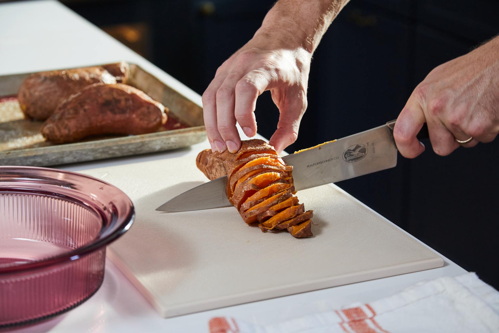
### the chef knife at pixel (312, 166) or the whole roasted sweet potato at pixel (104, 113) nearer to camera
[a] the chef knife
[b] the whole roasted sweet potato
a

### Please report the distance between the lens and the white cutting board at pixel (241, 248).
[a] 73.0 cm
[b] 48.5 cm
a

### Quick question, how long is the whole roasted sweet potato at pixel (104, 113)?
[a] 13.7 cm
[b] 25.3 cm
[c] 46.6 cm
a

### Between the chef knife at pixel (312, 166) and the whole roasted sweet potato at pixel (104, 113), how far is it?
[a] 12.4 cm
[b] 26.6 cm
b

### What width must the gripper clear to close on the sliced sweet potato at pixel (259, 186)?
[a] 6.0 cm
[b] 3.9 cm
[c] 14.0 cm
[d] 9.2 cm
a

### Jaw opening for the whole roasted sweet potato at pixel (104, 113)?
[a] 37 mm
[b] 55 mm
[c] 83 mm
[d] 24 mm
b

